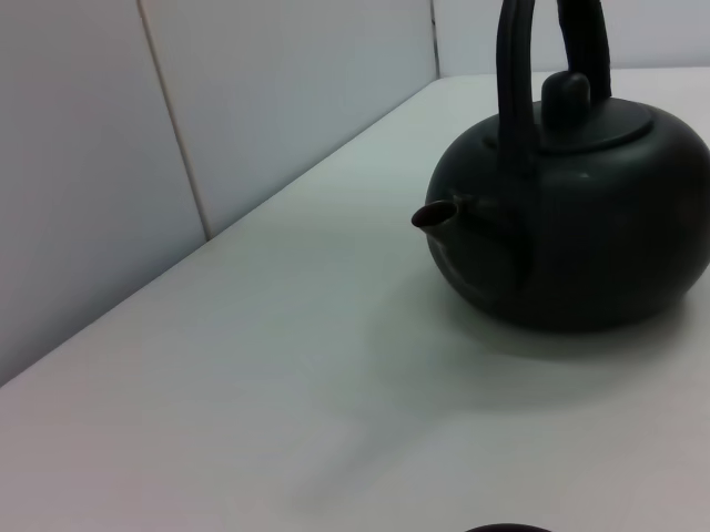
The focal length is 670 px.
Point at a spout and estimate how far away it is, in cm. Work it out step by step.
Position in the image: (435, 218)
Endpoints: (427, 233), (450, 202)
Span in the image = sqrt((450 - 427)^2 + (233 - 202)^2) = 39 px
Real span: about 1.5 cm
Distance = focal length * real span / span in the image = 670 * 1.5 / 39 = 25.8 cm
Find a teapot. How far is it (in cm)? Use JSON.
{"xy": [563, 218], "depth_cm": 27.2}
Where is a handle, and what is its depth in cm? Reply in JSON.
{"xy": [582, 24], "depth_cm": 31.0}
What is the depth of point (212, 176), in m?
0.478
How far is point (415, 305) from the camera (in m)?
0.356
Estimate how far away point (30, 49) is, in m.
0.352
